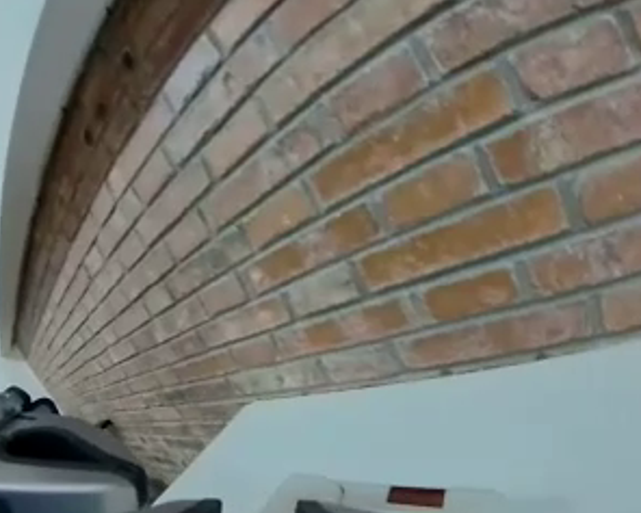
### For my depth test, please say which of the surface at (182, 509) and the surface at (182, 81) is the farther object. Use a full sentence.
In this photo, of the surface at (182, 509) and the surface at (182, 81), the more distant one is the surface at (182, 81).

### What's the distance to the surface at (206, 258) from the camera position? Use a full sentence.
From the look of it, the surface at (206, 258) is 529 mm from the camera.

### is the surface at (323, 338) closer than 800 mm to the camera
(Y/N)
Y

